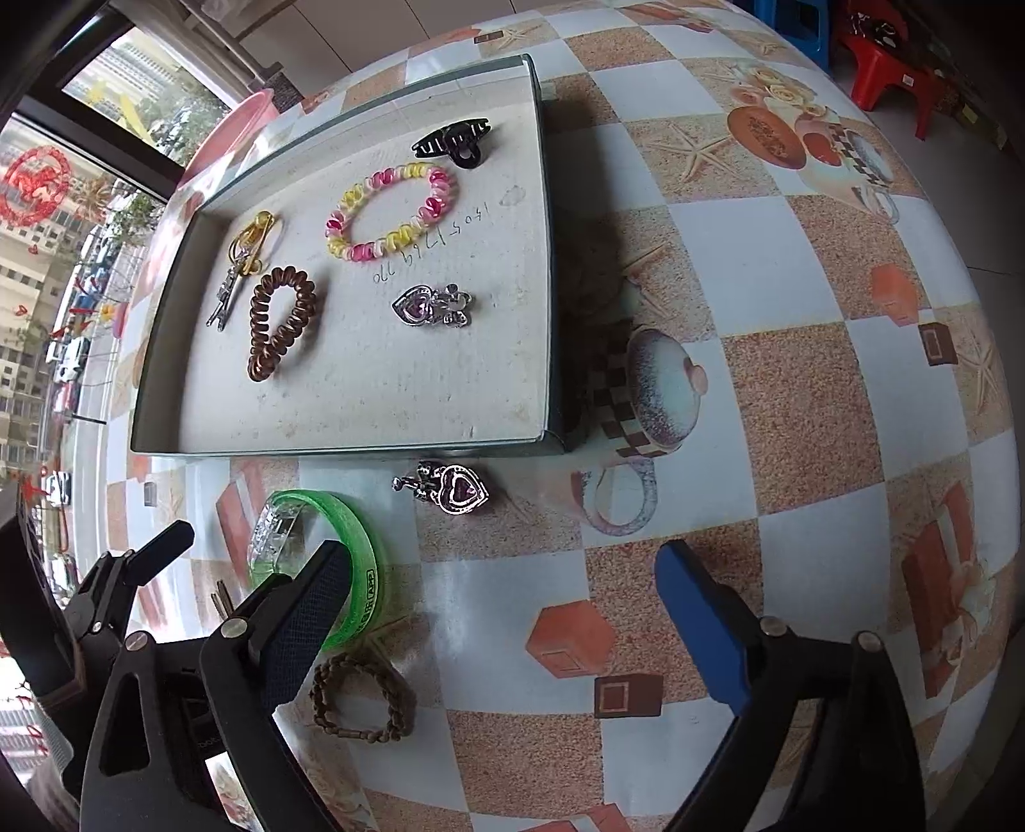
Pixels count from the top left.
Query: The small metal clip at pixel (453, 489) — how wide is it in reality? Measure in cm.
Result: 1.6
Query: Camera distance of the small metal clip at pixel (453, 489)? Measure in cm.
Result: 14.5
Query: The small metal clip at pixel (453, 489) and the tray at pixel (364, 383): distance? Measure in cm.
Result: 6.4
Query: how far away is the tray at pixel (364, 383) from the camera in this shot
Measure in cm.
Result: 16.4
